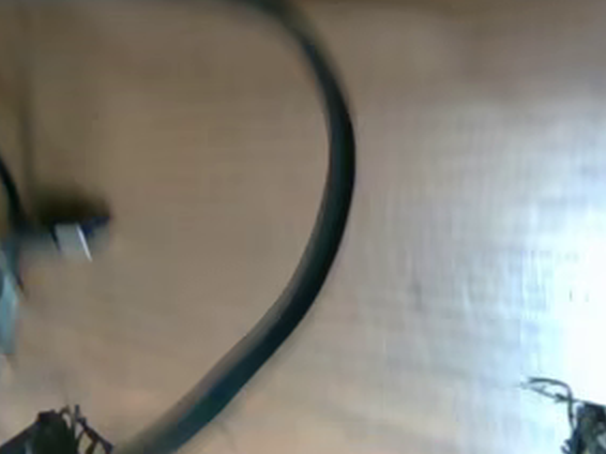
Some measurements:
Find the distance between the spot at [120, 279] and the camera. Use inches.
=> 8.9 in
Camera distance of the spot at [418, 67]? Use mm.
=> 136 mm
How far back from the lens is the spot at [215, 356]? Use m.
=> 0.211 m
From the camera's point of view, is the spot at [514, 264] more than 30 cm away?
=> nope
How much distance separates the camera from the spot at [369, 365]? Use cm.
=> 17.4 cm
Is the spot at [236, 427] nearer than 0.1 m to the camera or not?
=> nope
